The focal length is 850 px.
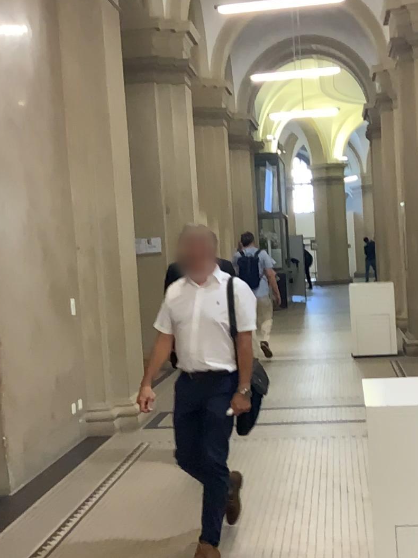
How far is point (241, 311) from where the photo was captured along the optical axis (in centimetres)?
432

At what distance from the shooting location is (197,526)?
4671mm

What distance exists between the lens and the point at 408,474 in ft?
9.47

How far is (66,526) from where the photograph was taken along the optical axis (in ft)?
16.2

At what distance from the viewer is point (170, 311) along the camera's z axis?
4430 millimetres

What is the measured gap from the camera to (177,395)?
4436 mm

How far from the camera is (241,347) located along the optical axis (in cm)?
433
